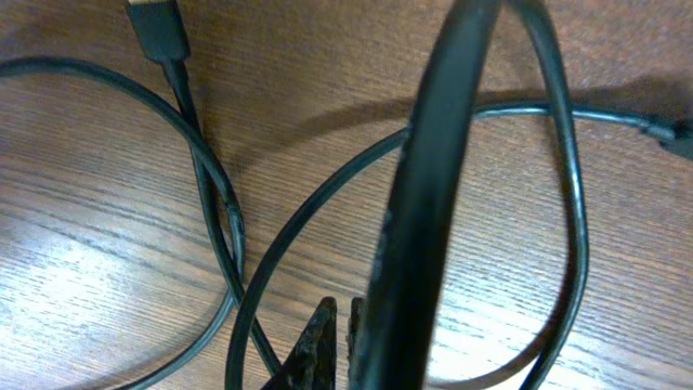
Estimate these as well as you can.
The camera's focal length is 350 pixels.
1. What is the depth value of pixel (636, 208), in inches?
About 5.4 inches.
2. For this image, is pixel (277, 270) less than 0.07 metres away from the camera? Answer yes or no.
No.
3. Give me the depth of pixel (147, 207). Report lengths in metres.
Pixel (147, 207) sits about 0.159 metres away.
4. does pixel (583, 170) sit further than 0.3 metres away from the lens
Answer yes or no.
No.
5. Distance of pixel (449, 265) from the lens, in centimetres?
I'd estimate 15.0 centimetres.
